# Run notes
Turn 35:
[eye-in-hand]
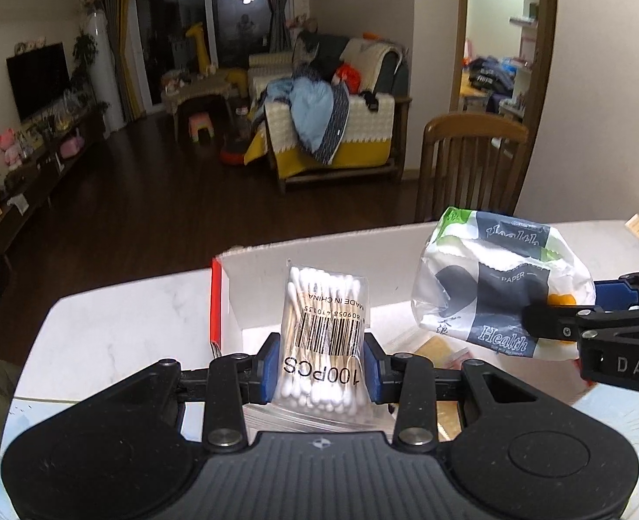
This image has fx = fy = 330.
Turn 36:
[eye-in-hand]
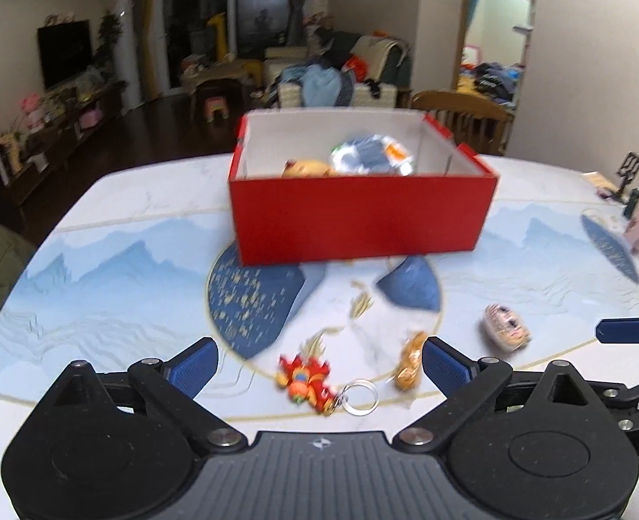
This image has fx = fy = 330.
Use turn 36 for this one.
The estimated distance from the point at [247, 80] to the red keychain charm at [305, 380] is 3.46 m.
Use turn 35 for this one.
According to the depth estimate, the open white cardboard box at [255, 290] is 0.32 m from the camera.
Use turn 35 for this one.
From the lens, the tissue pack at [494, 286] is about 0.16 m away.
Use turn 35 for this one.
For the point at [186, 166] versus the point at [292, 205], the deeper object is the point at [186, 166].
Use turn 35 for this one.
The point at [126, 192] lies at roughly 2.14 m from the camera.
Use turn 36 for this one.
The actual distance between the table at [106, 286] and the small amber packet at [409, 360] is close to 0.33 m.
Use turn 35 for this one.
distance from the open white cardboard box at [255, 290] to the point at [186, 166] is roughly 2.40 m
